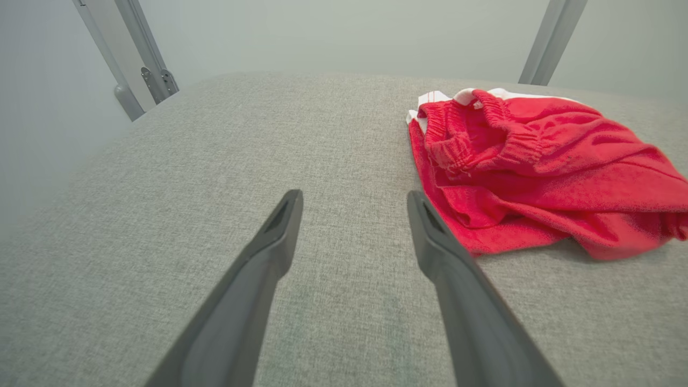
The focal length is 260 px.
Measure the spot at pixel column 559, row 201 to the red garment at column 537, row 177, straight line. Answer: 1.8 centimeters.
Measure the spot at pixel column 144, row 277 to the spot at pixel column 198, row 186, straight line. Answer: 7.5 centimeters.
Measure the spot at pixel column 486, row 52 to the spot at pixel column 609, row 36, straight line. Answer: 25.0 centimeters.
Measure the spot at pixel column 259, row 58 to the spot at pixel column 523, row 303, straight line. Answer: 75.0 centimeters.
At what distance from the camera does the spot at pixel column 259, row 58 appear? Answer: 68.8 centimeters.
